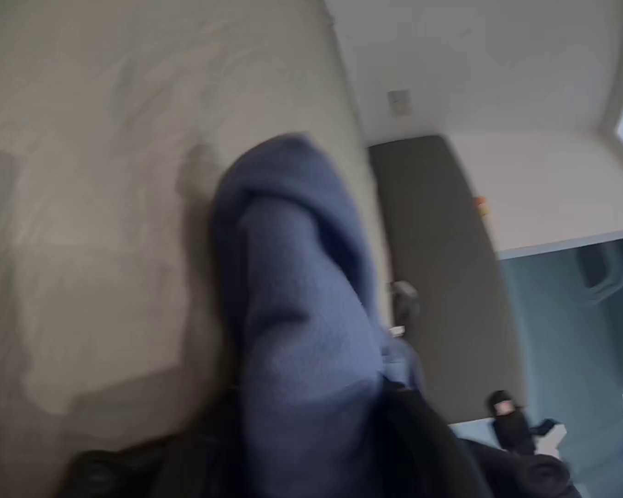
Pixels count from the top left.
Report the depth value at the point at (507, 154). Measure in cm. -> 117.2 cm
Report the depth value at the point at (455, 225). Measure in cm. -> 103.5 cm
Report the depth value at the point at (159, 54). Measure in cm. -> 6.7 cm
Report the depth value at the point at (522, 127). Measure in cm. -> 121.5 cm
Report the depth value at the point at (439, 109). Measure in cm. -> 124.5 cm
